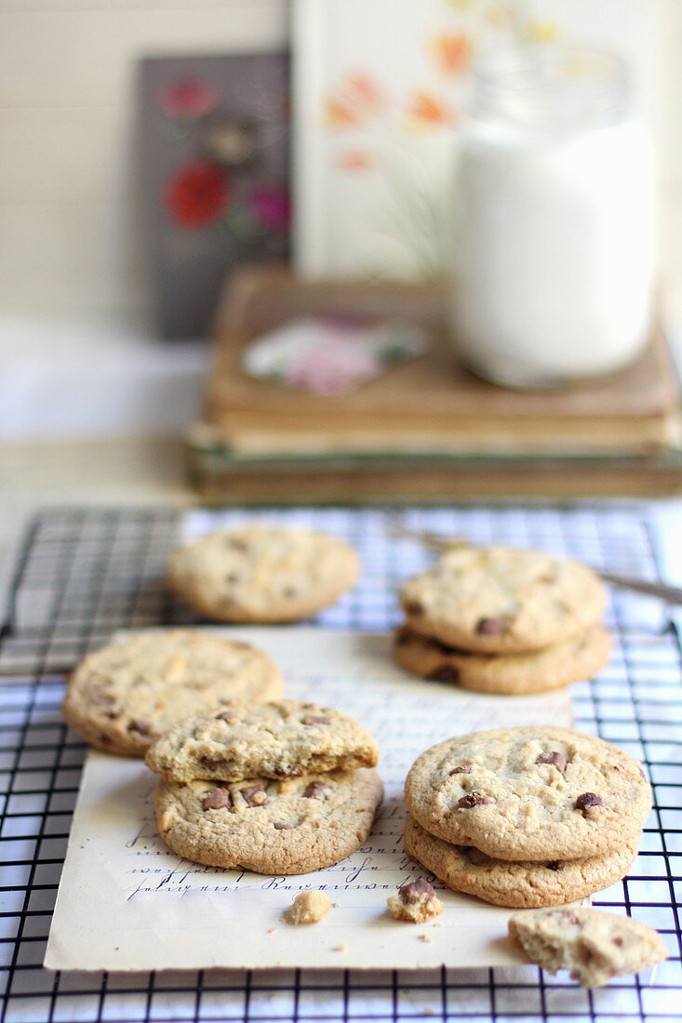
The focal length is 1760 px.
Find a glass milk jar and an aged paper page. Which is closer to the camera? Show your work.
Glass milk jar: pixel (552, 221), depth ≈ 70.0 cm
Aged paper page: pixel (246, 906), depth ≈ 50.5 cm
Compare the depths: 50.5 < 70.0
Closer to the camera: aged paper page
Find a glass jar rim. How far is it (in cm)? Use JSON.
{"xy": [551, 86], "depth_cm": 71.1}
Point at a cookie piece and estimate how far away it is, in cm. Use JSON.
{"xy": [529, 793], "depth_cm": 51.3}
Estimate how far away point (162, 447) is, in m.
0.800
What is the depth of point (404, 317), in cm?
81.2
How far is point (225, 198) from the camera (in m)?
0.881
